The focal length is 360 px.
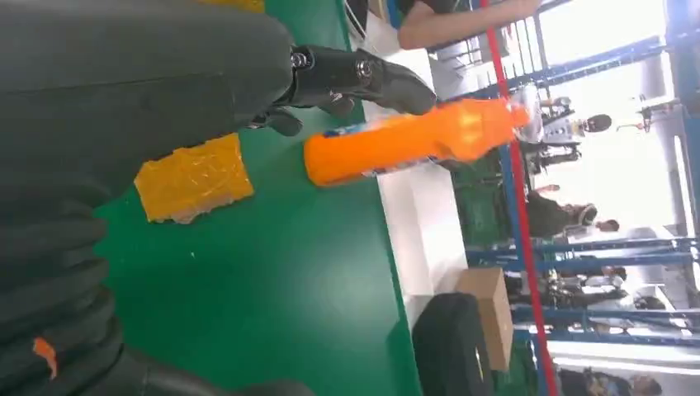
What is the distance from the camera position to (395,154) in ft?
1.396

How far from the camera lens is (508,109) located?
1.218 ft

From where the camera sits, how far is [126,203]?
28.7 cm

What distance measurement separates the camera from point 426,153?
409 mm

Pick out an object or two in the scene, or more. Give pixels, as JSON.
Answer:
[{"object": "bottle", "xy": [413, 139]}]

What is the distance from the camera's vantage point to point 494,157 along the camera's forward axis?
226.4 centimetres

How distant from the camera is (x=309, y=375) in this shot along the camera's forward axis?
42.5 cm

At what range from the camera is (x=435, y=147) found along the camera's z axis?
0.398 metres
